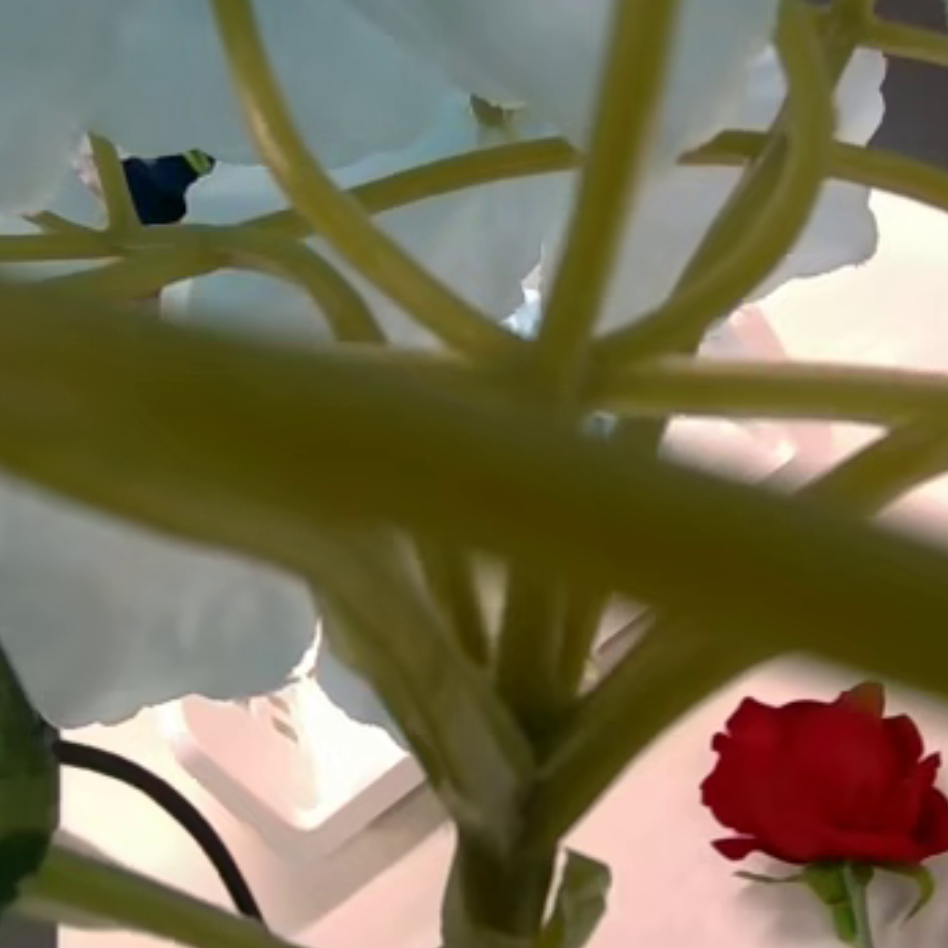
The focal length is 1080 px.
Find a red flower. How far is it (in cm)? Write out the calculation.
Position in the image: (845, 779)
Edges: (711, 775), (935, 775)
Apparent span = 935 - 711 = 224 px
True span ~ 8.2 cm
Depth = focal length * true span / apparent span = 1080 * 8.2 / 224 = 39.5 cm
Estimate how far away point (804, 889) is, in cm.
42.8
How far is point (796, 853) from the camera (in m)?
0.404
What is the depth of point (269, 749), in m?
0.607
